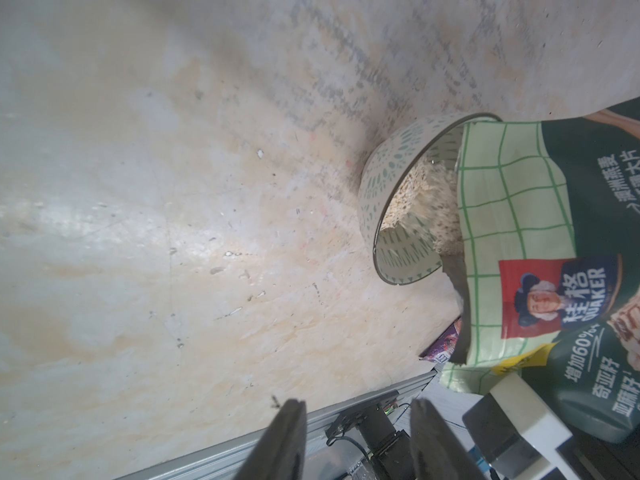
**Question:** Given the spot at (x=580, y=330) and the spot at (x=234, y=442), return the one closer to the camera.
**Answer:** Of the two, the spot at (x=580, y=330) and the spot at (x=234, y=442), the one nearest the camera is the spot at (x=580, y=330).

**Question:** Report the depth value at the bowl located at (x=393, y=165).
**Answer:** The distance from the camera to the bowl located at (x=393, y=165) is 14.0 cm.

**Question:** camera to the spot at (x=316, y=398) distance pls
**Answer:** The camera sees the spot at (x=316, y=398) at a depth of 38.5 cm.

